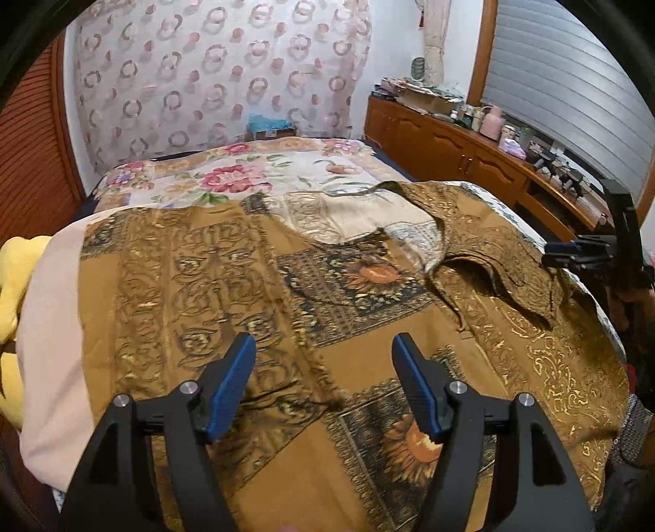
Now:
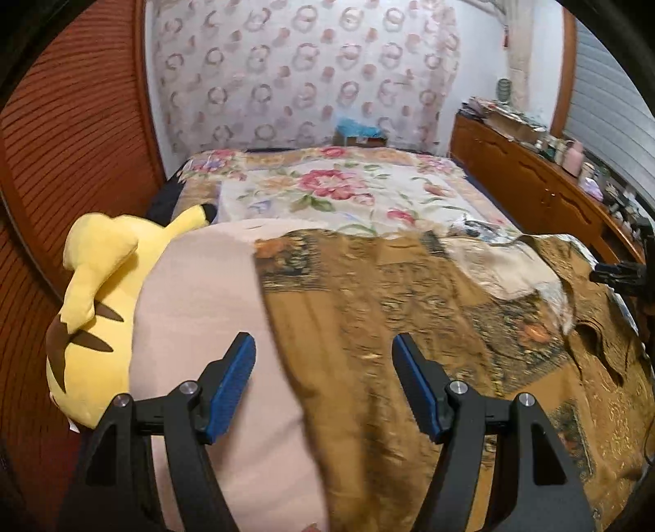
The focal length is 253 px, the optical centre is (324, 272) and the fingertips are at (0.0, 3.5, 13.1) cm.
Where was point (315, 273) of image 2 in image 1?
[112, 241]
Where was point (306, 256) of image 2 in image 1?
[111, 229]
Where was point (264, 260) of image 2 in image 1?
[86, 239]
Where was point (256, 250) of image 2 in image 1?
[86, 234]
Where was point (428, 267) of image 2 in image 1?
[238, 224]
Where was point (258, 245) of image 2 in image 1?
[87, 228]
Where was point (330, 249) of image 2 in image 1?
[137, 221]
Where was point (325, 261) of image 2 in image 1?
[125, 231]
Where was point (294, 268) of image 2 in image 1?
[100, 240]
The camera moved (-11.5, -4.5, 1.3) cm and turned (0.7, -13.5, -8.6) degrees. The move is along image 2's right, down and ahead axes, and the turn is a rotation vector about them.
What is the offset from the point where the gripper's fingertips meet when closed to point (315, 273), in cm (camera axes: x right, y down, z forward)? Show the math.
In image 1: (112, 241)
Lens distortion: too large to triangulate
Depth by eye ≈ 16.5 cm
Right of the camera = (x - centre x) × depth / focal length = (315 - 324) × 16.5 / 253 = -0.6 cm
Down from the camera = (y - centre y) × depth / focal length = (273 - 272) × 16.5 / 253 = 0.1 cm
Offset = (right, down, depth) - fingertips = (-0.6, 0.1, 16.5) - (0.0, 3.5, 13.1) = (-0.6, -3.4, 3.4) cm
Would the fingertips close on that exact spot? no
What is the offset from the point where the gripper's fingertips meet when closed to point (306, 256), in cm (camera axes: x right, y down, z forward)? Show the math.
In image 1: (111, 229)
Lens distortion: too large to triangulate
Depth by eye ≈ 17.1 cm
Right of the camera = (x - centre x) × depth / focal length = (306 - 324) × 17.1 / 253 = -1.2 cm
Down from the camera = (y - centre y) × depth / focal length = (256 - 272) × 17.1 / 253 = -1.1 cm
Offset = (right, down, depth) - fingertips = (-1.2, -1.1, 17.1) - (0.0, 3.5, 13.1) = (-1.2, -4.6, 4.0) cm
Would the fingertips close on that exact spot? no
